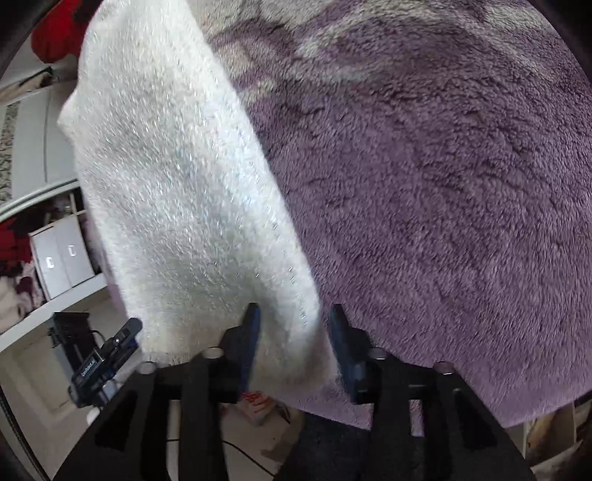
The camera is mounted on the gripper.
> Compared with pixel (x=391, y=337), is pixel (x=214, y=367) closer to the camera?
Yes.
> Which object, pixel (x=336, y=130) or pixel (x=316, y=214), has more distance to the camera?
Pixel (x=316, y=214).
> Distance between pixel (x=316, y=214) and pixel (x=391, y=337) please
11.1 cm.
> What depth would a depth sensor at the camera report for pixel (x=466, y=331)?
12.3 cm.
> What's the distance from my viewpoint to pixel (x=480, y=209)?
10.0 cm.
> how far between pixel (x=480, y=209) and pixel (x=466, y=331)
8.7 cm.
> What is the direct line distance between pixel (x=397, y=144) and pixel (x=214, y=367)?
14.6 cm.
